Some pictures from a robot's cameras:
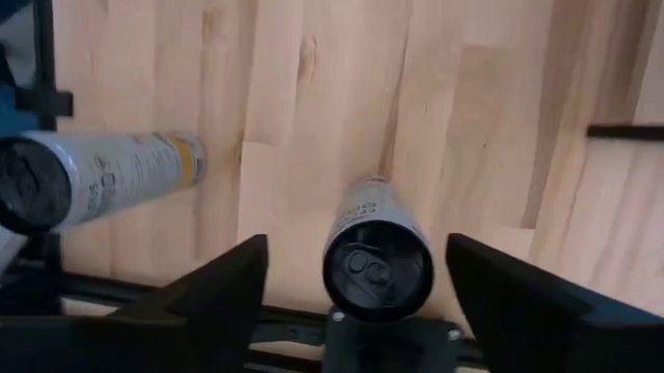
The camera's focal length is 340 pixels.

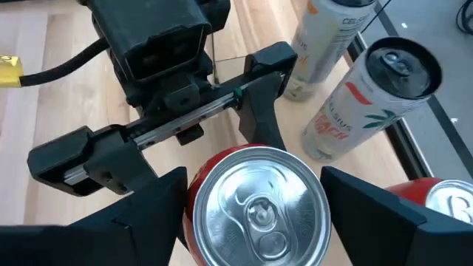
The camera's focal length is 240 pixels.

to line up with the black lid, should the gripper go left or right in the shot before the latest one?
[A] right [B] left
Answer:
[B]
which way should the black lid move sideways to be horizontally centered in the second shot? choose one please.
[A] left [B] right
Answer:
[A]
